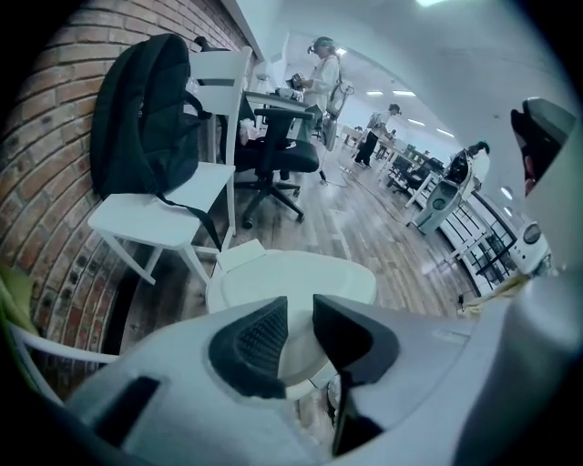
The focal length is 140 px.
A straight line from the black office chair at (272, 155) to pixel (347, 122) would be 4.82 meters long.
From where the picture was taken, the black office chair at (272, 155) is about 0.58 meters away.
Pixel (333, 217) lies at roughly 1.15 meters from the camera.
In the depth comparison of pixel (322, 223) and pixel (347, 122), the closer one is pixel (322, 223).
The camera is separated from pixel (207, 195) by 0.34 meters.
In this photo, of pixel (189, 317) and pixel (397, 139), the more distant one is pixel (397, 139).
